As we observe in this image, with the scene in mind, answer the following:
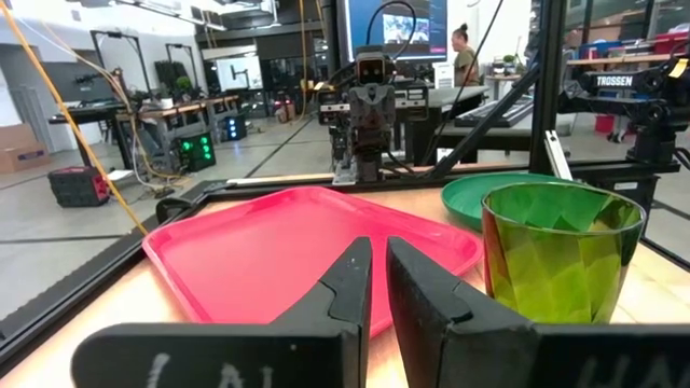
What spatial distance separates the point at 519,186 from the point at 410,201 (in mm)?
432

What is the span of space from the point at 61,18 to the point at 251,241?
5.55 metres

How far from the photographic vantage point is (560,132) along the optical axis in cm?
86.5

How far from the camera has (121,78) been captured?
13.706 feet

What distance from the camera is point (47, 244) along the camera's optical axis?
2780mm

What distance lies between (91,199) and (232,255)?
12.738ft

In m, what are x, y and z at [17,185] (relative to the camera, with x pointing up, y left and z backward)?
(0.153, 4.342, -4.546)

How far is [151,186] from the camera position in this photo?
12.814 ft

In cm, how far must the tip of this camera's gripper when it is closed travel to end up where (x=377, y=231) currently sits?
46.2

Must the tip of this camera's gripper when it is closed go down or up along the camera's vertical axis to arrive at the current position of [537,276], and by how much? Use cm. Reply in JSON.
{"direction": "down", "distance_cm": 2.7}

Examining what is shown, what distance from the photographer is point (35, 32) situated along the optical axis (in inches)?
161.47

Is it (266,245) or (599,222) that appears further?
(266,245)

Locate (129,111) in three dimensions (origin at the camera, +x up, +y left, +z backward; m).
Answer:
(1.015, 2.571, -4.083)

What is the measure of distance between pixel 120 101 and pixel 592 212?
4.97 metres

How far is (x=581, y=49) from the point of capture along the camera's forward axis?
15.818 ft

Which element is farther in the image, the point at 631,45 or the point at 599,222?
the point at 631,45

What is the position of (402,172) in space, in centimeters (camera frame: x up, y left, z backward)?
(5.6, -12.4, -79.2)

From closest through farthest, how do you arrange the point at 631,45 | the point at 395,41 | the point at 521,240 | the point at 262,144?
the point at 521,240 → the point at 395,41 → the point at 631,45 → the point at 262,144

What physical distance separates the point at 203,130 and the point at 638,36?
6088 mm

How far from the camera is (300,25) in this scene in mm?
5800

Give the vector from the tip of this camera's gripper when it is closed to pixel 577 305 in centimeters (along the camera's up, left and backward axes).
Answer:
(-4.3, -12.2, -9.0)

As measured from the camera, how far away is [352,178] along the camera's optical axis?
783mm

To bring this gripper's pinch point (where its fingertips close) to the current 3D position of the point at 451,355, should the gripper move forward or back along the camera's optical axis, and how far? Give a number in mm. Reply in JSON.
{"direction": "back", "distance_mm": 52}

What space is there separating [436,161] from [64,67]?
175.28 inches

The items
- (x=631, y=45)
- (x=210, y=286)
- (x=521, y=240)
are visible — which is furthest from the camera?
(x=631, y=45)

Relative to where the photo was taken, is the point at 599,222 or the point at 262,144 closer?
the point at 599,222

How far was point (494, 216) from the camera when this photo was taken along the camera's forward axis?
213mm
